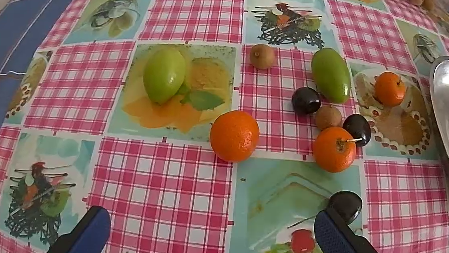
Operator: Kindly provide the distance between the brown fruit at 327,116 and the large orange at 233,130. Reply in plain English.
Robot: Best guess: 3.3 inches.
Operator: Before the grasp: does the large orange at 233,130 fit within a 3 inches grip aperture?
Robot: yep
